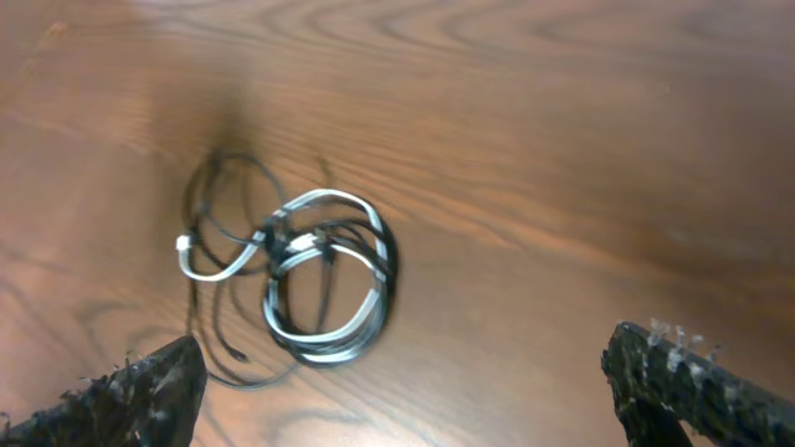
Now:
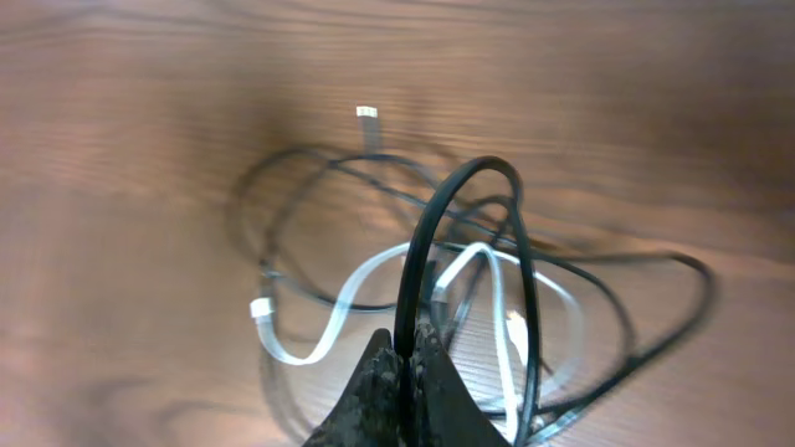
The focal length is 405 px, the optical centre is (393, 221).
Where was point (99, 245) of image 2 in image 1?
[121, 193]
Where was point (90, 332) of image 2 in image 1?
[91, 262]
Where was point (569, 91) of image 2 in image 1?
[515, 118]
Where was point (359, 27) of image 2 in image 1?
[368, 54]
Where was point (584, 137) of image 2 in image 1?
[520, 152]
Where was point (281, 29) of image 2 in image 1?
[309, 48]
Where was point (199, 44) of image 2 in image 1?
[243, 51]
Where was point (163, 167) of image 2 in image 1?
[190, 138]
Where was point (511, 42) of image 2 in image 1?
[479, 78]
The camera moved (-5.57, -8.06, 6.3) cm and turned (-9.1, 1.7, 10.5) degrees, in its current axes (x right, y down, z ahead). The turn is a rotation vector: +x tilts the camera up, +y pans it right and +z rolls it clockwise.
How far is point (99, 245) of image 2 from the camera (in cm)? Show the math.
In image 1: (121, 193)
Lens distortion: small
Without the rotation = (121, 193) rotated by (9.1, -1.7, -10.5) degrees = (93, 180)
Parallax in y = 180 - 245 = -65 px
Pixels from centre = 180 - 221 = -41 px
Depth = (focal length × move down - pixels from centre × move ahead) / parallax = (405 × (-8.06) - (-41) × 6.3) / (-65) = (-3264.3 - (-258.3)) / (-65) = -3006 / (-65) = 46.2 cm
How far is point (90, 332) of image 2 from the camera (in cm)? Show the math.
In image 1: (91, 262)
Lens distortion: small
Without the rotation = (91, 262) rotated by (9.1, -1.7, -10.5) degrees = (83, 254)
Parallax in y = 254 - 332 = -78 px
Pixels from centre = 254 - 221 = 33 px
Depth = (focal length × move down - pixels from centre × move ahead) / parallax = (405 × (-8.06) - 33 × 6.3) / (-78) = (-3264.3 - 207.9) / (-78) = -3472.2 / (-78) = 44.5 cm
